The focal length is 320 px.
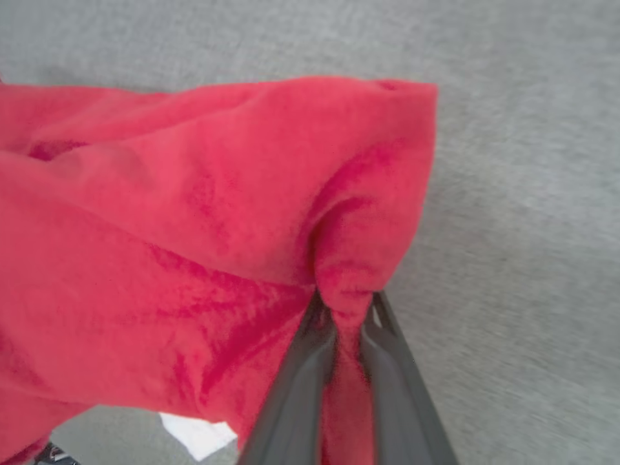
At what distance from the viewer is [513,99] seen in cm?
11.1

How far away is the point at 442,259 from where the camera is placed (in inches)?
4.66

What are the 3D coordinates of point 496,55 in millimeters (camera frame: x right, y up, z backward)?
(70, 67, -112)

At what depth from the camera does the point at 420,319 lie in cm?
12.2

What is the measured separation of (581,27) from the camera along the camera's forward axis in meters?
0.105

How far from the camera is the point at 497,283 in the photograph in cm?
11.3

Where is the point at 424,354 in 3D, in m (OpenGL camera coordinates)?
(0.045, -0.048, -0.122)

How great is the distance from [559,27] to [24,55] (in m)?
0.257

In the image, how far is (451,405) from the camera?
12.1 cm

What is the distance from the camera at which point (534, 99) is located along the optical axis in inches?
4.29

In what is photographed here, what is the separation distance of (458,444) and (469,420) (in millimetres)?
11

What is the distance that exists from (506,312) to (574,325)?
0.024 m

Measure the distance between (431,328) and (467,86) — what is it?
0.094 meters

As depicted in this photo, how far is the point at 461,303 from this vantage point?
0.117m

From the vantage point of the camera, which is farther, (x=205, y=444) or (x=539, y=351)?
(x=205, y=444)

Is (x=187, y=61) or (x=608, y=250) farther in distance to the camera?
(x=187, y=61)
